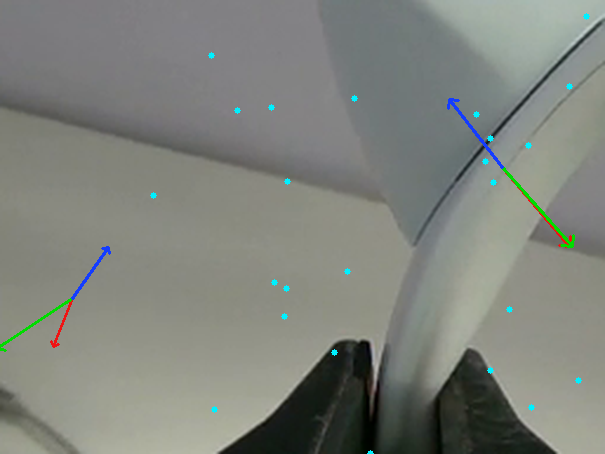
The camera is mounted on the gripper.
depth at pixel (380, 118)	135 mm.
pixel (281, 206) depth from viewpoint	643 mm.
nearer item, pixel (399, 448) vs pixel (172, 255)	Pixel (399, 448).
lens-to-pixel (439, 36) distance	126 mm.
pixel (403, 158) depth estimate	132 mm.
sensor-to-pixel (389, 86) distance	133 mm.
